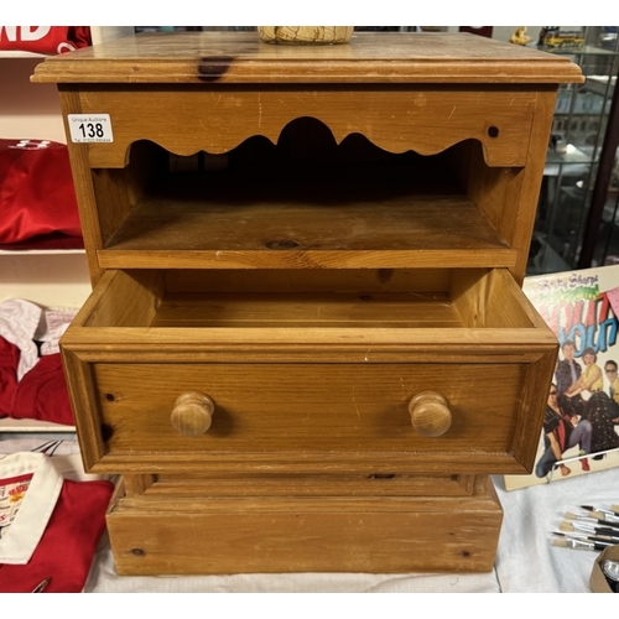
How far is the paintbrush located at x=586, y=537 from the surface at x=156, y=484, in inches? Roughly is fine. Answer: Approximately 20in.
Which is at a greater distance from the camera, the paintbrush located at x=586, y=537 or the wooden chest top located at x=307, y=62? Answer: The paintbrush.
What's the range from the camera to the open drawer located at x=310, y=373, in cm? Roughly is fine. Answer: Depth: 95cm.
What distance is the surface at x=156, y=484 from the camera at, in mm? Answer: Somewhere near 1103mm.
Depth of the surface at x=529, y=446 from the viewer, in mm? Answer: 978mm or so.
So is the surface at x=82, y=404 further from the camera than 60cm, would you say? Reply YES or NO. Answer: YES
